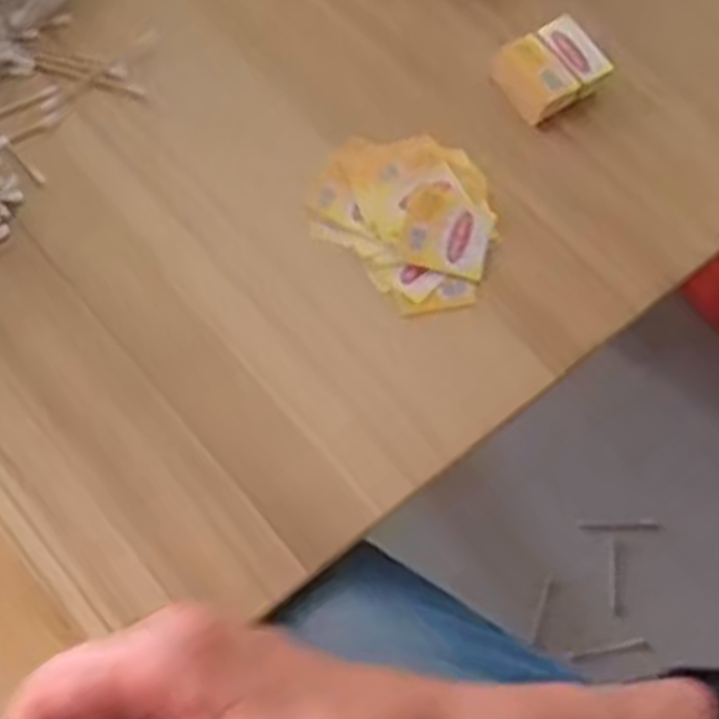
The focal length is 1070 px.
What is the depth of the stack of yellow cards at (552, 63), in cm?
55.4
